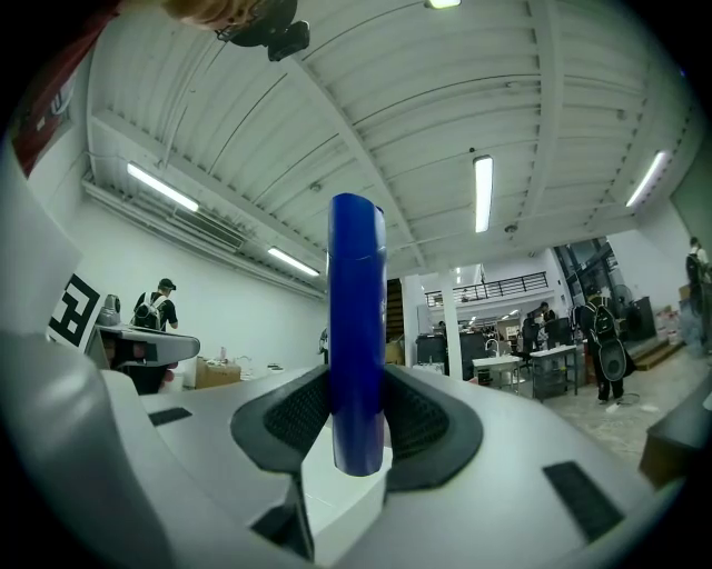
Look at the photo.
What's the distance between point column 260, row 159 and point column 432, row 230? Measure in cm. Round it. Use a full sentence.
A straight line from point column 260, row 159 to point column 432, row 230 would be 268 cm long.
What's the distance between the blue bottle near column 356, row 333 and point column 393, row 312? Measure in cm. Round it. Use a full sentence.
A straight line from the blue bottle near column 356, row 333 to point column 393, row 312 would be 508 cm long.
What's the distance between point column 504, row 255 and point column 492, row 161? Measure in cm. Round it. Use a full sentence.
A straight line from point column 504, row 255 to point column 492, row 161 would be 238 cm long.
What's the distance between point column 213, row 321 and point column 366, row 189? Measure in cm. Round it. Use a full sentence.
A straight line from point column 213, row 321 to point column 366, row 189 would be 358 cm long.
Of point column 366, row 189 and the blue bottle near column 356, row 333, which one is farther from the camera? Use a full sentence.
Of the pair the blue bottle near column 356, row 333 and point column 366, row 189, the one farther out is point column 366, row 189.
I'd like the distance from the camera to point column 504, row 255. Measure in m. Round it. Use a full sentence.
Point column 504, row 255 is at a depth of 2.69 m.
